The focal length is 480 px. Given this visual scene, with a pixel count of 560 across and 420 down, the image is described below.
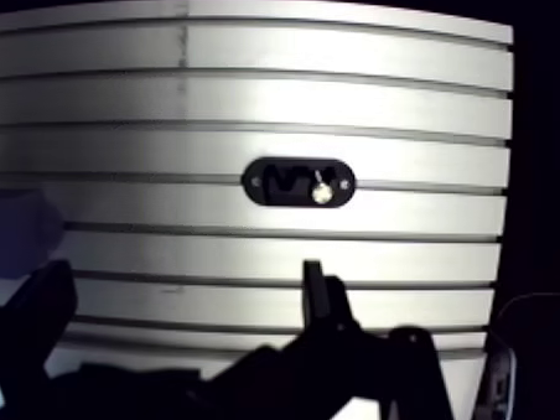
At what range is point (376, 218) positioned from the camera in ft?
1.482

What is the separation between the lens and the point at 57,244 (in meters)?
0.442

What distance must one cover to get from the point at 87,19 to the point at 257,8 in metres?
0.167

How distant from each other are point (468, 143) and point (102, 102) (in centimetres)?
36.2

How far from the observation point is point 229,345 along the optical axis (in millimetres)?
468

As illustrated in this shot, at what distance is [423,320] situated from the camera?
470 mm

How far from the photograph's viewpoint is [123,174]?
442mm

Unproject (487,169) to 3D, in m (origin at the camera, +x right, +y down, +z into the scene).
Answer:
(0.210, -0.042, 0.447)

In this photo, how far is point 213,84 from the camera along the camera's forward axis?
42.6 cm

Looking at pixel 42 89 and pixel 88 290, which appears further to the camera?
pixel 88 290

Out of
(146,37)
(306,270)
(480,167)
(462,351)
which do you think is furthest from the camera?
(462,351)

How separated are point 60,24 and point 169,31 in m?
0.117

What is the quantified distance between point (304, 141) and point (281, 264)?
0.118 m

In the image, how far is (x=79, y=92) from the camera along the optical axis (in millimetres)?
423

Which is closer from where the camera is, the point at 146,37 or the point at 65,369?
the point at 146,37

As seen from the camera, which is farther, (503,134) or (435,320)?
(435,320)

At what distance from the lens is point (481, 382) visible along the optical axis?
480mm

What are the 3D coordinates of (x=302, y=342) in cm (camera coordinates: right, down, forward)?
(0.6, 3.3, 11.4)

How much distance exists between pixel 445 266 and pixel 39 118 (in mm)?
437

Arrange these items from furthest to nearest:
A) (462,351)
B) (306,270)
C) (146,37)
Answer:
1. (462,351)
2. (146,37)
3. (306,270)

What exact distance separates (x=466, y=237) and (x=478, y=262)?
1.18 inches

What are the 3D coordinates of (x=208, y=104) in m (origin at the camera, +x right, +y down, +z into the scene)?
(-0.066, -0.097, 0.429)

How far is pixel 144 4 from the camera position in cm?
41.1
